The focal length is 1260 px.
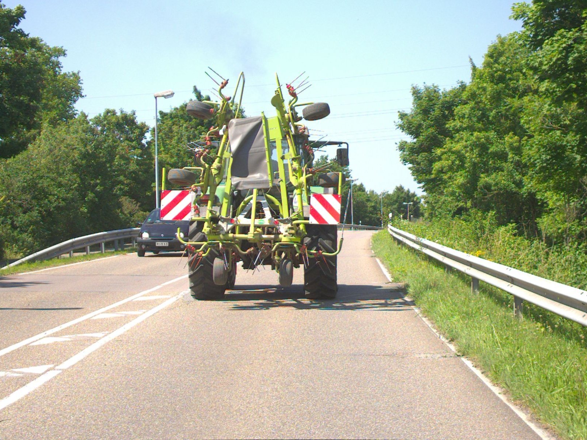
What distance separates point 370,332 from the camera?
14701mm

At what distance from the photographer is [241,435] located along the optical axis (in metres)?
8.20

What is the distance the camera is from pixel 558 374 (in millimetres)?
9260

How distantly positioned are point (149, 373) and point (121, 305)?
24.0ft

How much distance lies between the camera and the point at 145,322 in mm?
15839

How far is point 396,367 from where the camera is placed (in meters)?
11.6

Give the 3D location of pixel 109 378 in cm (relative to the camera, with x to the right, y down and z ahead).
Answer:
(-158, 136, 1086)

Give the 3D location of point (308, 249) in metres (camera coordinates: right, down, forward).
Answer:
(0.20, 0.40, 17.40)

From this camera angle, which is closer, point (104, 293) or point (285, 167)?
point (285, 167)

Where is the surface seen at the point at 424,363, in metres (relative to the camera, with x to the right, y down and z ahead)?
(1.24, 1.35, 11.89)

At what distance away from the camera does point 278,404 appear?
30.8 ft

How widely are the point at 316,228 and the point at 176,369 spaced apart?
6.45 metres

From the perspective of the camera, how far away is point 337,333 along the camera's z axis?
47.9 ft

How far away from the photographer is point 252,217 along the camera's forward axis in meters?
17.7

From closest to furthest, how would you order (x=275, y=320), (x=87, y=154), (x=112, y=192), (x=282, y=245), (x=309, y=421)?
(x=309, y=421)
(x=275, y=320)
(x=282, y=245)
(x=87, y=154)
(x=112, y=192)

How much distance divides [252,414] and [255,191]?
10957mm

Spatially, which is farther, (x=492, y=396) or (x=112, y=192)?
(x=112, y=192)

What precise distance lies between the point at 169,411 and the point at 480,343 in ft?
14.0

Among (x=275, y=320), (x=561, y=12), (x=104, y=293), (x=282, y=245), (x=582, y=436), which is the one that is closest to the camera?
(x=582, y=436)

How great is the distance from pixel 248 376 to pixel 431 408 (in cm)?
211

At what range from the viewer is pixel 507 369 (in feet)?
34.1

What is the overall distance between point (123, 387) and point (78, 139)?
46.7m

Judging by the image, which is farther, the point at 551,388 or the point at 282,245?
the point at 282,245
